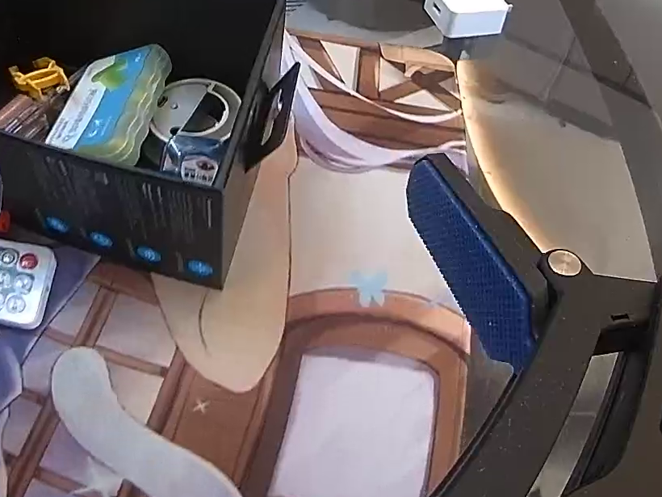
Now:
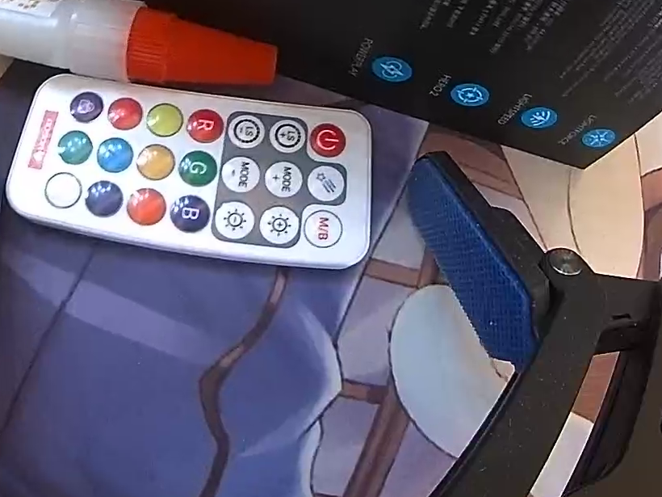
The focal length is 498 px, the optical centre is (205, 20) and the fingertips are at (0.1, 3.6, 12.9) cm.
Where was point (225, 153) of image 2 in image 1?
out of view
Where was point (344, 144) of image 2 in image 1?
[36, 264]
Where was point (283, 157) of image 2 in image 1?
[3, 268]
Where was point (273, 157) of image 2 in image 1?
out of view
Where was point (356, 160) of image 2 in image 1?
[41, 273]
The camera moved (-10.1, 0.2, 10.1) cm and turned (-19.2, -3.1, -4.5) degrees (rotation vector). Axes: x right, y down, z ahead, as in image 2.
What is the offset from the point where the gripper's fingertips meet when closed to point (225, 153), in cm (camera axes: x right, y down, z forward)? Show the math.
Match in image 1: out of view, so can't triangulate
Estimated depth ≈ 11.3 cm
Right of the camera = (x - centre x) × depth / focal length = (225 - 205) × 11.3 / 498 = 0.5 cm
Down from the camera = (y - centre y) × depth / focal length = (153 - 20) × 11.3 / 498 = 3.0 cm
Offset = (right, down, depth) - fingertips = (0.5, 3.0, 11.3) - (0.1, 3.6, 12.9) = (0.4, -0.6, -1.6) cm
Is that point where the fingertips would close? yes
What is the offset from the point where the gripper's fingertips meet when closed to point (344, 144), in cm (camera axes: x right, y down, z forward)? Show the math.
Match in image 1: (36, 264)
Lens distortion: too large to triangulate
Estimated depth ≈ 11.4 cm
Right of the camera ≈ 3.3 cm
Down from the camera ≈ 3.0 cm
Offset = (right, down, depth) - fingertips = (3.3, 3.0, 11.4) - (0.1, 3.6, 12.9) = (3.2, -0.6, -1.5) cm
Is that point where the fingertips would close? maybe
